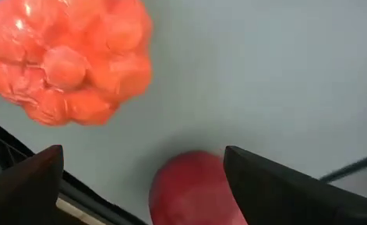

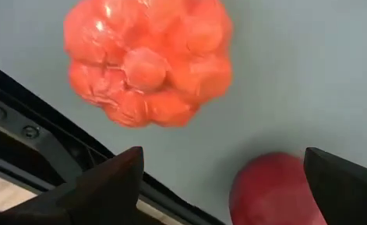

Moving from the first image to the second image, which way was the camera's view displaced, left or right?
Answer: Left
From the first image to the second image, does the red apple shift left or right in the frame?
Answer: Right
